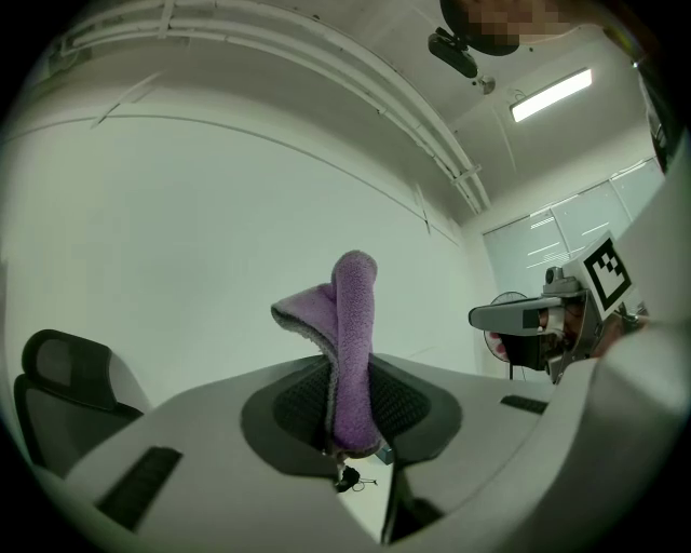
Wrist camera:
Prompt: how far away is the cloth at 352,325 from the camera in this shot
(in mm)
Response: 103 mm

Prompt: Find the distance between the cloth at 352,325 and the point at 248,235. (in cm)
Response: 55.5 cm

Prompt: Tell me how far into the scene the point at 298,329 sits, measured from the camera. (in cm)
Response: 10.7 cm

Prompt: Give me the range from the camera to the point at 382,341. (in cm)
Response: 71.9 cm

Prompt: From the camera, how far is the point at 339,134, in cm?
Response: 106.1 cm

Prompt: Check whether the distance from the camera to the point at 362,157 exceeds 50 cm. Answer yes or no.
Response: Yes

